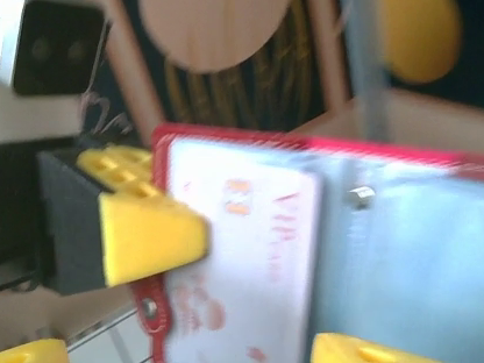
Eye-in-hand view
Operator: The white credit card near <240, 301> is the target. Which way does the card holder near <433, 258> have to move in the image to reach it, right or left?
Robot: left
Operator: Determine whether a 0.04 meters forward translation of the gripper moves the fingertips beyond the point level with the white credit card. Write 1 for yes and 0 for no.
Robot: 0
